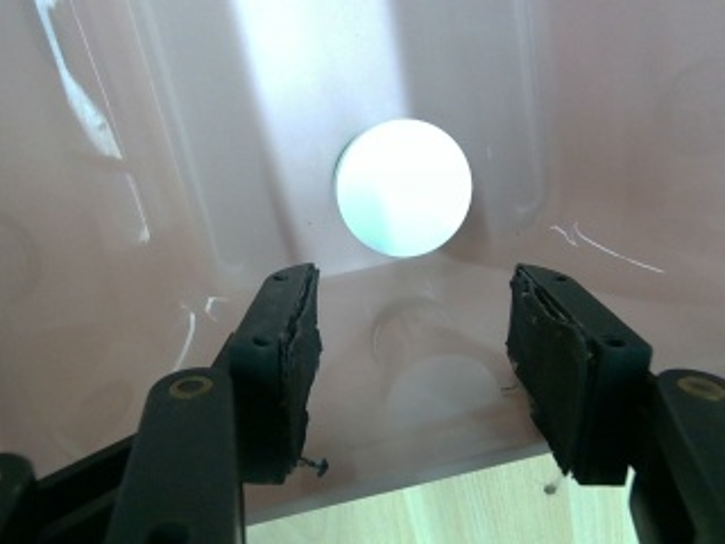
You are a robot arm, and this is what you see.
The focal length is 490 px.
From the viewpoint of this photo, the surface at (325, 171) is 19.5 centimetres away.
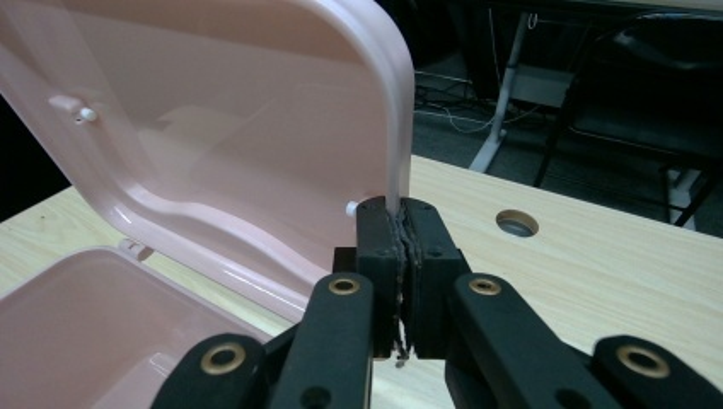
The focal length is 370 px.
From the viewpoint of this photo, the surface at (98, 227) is 43.7 centimetres away.
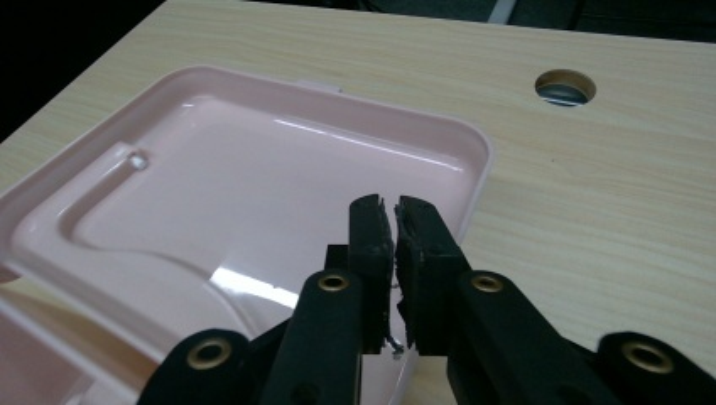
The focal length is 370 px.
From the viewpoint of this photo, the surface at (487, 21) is 138.1 centimetres away.
